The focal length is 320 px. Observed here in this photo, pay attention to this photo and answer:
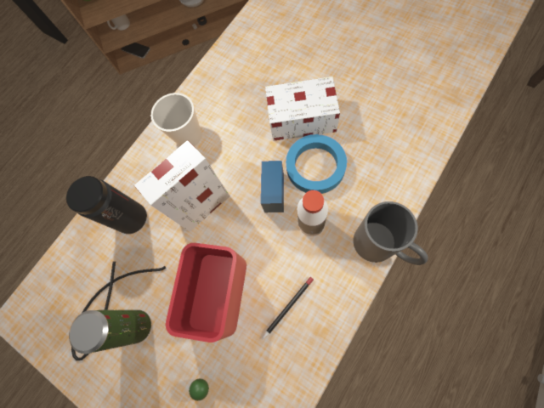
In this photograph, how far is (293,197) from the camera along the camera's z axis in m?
0.587

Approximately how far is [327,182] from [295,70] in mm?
265

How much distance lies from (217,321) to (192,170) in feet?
0.834

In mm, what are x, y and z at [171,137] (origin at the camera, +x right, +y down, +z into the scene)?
(-183, -121, 588)

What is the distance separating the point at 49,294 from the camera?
1.887 feet

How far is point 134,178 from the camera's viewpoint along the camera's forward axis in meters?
0.630

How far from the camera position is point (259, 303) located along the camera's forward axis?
53.7cm

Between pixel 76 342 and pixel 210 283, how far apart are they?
8.04 inches

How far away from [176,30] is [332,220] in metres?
1.717

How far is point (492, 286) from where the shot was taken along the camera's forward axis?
1261mm

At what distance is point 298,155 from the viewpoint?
60.8 cm

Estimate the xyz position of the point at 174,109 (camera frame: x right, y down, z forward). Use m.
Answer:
(-0.183, -0.178, 0.609)

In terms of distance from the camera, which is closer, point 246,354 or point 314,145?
point 246,354

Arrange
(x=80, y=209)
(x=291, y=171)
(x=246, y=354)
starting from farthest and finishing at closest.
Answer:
1. (x=291, y=171)
2. (x=246, y=354)
3. (x=80, y=209)

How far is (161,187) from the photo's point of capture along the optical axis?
0.441 m

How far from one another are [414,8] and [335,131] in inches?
13.51

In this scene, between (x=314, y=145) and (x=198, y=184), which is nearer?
(x=198, y=184)

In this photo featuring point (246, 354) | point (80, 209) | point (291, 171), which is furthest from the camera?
point (291, 171)

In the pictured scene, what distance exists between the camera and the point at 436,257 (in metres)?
1.314

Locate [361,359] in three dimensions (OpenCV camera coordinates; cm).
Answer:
(34.0, 58.7, 122.8)

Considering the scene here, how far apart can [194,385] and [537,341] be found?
1.321m

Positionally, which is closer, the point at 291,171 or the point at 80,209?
the point at 80,209

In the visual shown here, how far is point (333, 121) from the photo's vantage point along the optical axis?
0.583 m
